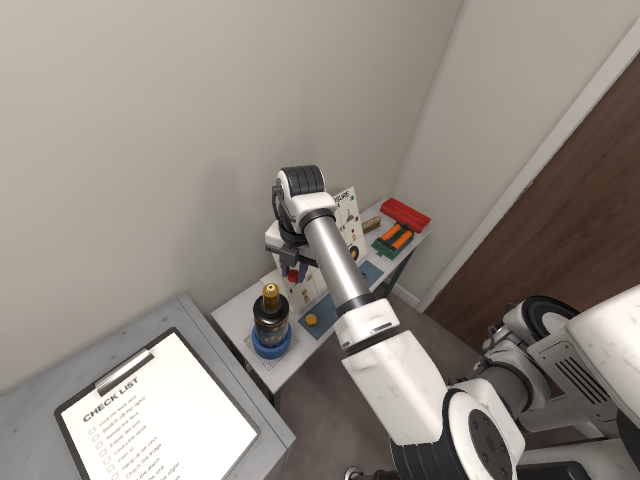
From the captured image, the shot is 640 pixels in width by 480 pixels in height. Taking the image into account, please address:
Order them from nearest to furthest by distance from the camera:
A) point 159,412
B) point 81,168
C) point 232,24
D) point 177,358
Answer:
1. point 81,168
2. point 232,24
3. point 159,412
4. point 177,358

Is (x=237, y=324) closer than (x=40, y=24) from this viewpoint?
No

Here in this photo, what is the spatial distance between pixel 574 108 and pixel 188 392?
142.0 centimetres

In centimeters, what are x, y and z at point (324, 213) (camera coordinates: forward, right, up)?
(32.7, 0.6, 3.6)

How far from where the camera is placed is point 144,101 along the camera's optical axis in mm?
376

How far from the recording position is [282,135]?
0.615 metres

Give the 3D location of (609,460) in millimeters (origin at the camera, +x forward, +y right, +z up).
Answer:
(251, 302, -230)

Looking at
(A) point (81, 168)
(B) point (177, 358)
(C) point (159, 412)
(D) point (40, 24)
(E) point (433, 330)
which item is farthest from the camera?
(E) point (433, 330)

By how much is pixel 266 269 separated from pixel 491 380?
734 mm

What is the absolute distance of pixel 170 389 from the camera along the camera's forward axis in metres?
0.493

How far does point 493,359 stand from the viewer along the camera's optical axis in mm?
391

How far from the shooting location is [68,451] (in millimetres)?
415

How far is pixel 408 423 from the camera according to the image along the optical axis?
0.227 meters

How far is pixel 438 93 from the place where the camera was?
108.9 cm

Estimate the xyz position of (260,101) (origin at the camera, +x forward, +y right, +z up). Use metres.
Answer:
(0.519, -0.129, 0.299)

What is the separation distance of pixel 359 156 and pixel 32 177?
2.869 ft

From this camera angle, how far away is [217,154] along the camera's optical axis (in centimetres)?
51.3

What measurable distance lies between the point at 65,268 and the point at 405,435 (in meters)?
0.579

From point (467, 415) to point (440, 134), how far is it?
123.2 centimetres

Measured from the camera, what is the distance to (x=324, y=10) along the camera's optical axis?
513 mm

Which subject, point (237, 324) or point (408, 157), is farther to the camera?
point (408, 157)

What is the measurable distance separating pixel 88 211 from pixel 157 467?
0.450 meters

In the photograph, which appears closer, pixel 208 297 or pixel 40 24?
pixel 40 24
